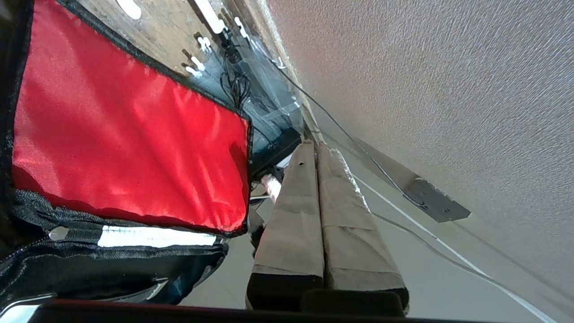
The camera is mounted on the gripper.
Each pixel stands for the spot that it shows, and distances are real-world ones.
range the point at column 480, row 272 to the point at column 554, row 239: 37.5 centimeters
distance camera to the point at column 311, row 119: 59.5 centimeters
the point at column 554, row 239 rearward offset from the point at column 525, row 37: 14.5 centimeters
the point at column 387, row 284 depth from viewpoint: 7.1 centimeters
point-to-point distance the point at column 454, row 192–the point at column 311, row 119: 29.8 centimeters
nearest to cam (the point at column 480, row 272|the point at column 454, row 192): The point at column 454, row 192
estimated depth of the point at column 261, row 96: 49.2 centimeters
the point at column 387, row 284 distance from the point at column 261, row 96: 45.1 centimeters
